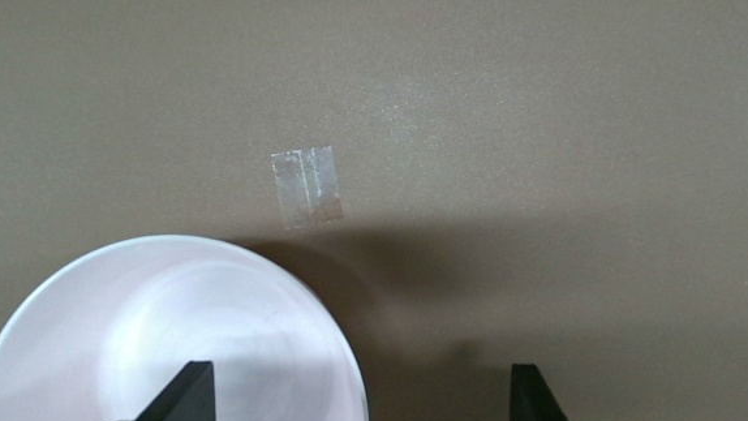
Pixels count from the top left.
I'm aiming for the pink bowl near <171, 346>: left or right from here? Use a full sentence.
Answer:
From the hand's current position, the pink bowl near <171, 346> is to the left.
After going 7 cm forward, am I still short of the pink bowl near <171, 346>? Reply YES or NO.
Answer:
NO
